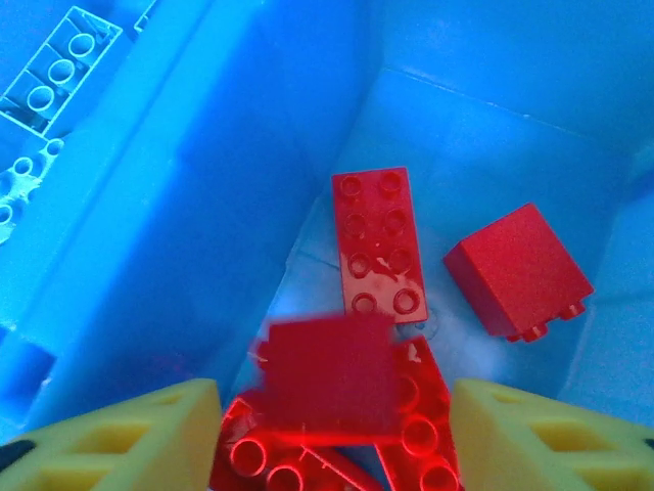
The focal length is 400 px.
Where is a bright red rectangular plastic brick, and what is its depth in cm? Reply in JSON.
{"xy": [330, 388], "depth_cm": 12.8}
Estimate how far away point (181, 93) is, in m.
0.079
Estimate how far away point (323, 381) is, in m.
0.129
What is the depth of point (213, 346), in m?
0.128
